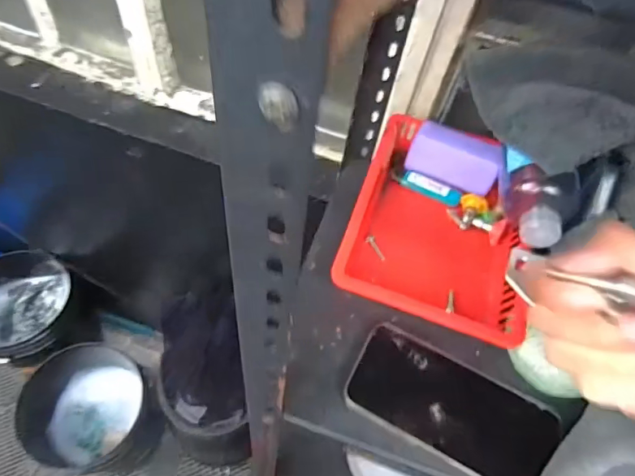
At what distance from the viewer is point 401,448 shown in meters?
0.341

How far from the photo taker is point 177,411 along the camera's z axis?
104.8 cm

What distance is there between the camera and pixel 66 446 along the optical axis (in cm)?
121.9

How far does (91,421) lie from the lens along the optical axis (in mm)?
1262

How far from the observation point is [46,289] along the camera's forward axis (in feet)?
4.457

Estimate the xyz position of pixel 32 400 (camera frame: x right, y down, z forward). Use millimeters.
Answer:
(-780, 442, 1202)

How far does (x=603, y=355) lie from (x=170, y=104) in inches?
25.85

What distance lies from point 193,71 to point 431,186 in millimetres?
402

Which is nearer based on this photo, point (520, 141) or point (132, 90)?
point (520, 141)

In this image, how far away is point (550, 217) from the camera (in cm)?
38.9

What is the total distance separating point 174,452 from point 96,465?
240mm

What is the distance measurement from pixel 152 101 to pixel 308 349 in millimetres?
530

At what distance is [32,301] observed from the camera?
133.8cm

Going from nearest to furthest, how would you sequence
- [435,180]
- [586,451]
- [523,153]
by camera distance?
[586,451], [523,153], [435,180]

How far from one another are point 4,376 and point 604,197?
179.7 cm

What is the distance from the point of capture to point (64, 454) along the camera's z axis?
3.986 ft

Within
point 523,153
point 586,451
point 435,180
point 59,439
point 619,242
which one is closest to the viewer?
point 619,242

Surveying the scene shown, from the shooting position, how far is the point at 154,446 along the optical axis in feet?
4.582

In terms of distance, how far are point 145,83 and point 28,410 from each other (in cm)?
99.7

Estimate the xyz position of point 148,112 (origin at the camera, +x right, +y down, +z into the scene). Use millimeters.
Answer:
(-269, -199, 707)

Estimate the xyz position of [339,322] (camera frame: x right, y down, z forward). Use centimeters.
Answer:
(1.9, 7.3, 39.5)

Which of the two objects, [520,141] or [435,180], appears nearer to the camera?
[520,141]
